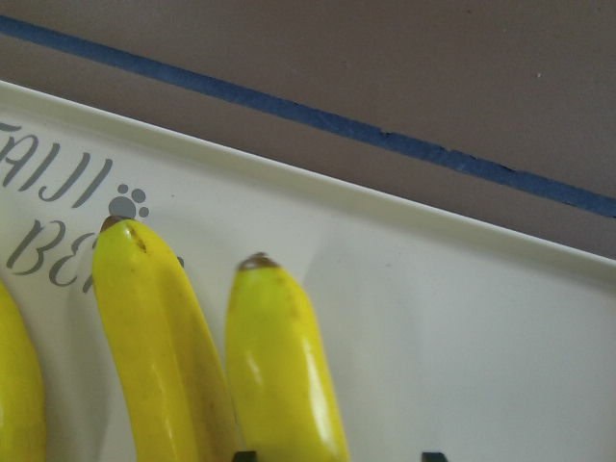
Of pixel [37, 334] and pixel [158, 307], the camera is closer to pixel [158, 307].
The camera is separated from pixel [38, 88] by 23 centimetres.
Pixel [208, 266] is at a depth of 21 centimetres.
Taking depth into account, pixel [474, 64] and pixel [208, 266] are 17 centimetres apart.
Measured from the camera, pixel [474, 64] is 23 centimetres away.
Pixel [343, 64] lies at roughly 23 centimetres from the camera.
